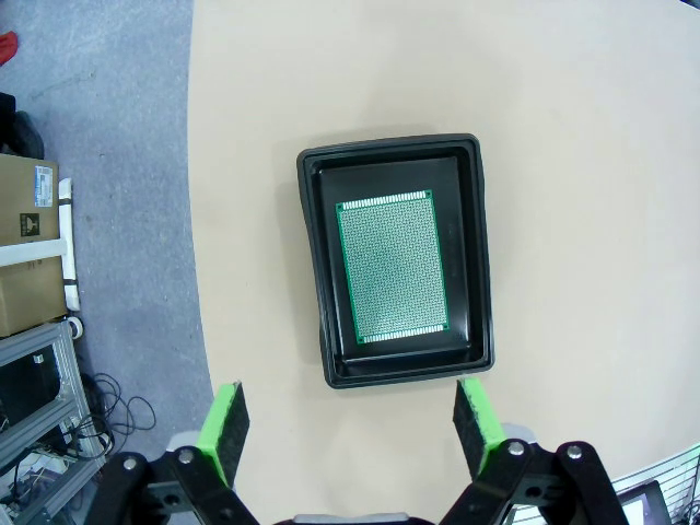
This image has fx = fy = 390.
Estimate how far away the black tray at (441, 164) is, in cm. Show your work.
True size ≈ 19.1 cm
Edges: (385, 139), (415, 379)
Apparent size = √((415 − 385)² + (379 − 139)²) = 242 px
Distance = focal length × true size / apparent size = 390 × 19.1 / 242 = 30.8 cm
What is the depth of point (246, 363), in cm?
33.9
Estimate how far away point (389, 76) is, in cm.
30.5
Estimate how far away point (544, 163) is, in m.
0.31
